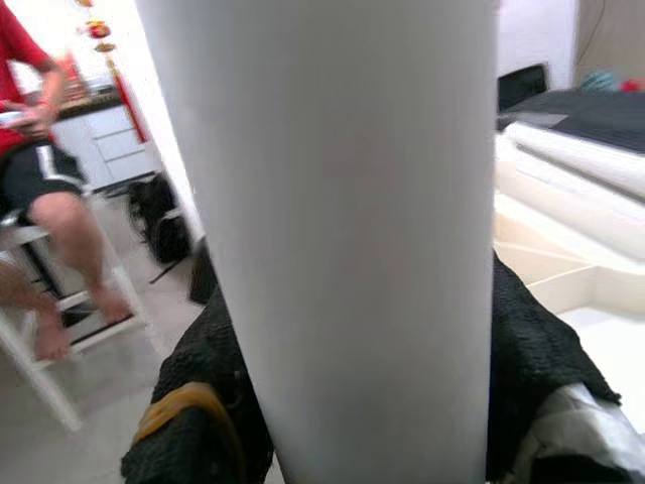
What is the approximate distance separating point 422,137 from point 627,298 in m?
0.277

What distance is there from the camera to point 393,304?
0.053 meters

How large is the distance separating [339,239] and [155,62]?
1.26 inches

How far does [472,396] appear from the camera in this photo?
0.182 ft

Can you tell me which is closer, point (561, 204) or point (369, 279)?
point (369, 279)

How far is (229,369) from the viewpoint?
2.46 inches

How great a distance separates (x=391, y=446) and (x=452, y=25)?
52 mm

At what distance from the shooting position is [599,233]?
31.7 cm

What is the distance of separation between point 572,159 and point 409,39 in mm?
436

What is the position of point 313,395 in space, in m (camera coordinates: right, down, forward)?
(-0.001, 0.021, 0.055)

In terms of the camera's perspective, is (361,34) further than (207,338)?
No

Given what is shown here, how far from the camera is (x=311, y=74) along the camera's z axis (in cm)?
4.2

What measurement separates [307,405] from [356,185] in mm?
30

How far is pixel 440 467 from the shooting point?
0.188 ft

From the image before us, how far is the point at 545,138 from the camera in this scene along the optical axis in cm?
44.6

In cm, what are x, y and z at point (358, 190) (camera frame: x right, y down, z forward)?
(0.4, -0.6, 4.7)

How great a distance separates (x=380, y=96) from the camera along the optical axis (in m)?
0.044

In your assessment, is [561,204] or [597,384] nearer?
[597,384]

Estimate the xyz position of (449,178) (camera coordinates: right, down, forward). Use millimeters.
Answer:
(15, -7, 50)

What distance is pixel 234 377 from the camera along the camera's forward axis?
2.47 inches

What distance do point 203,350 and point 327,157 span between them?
0.118ft

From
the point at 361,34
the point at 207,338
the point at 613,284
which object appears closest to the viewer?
the point at 361,34

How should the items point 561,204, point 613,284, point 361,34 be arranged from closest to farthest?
point 361,34 → point 613,284 → point 561,204
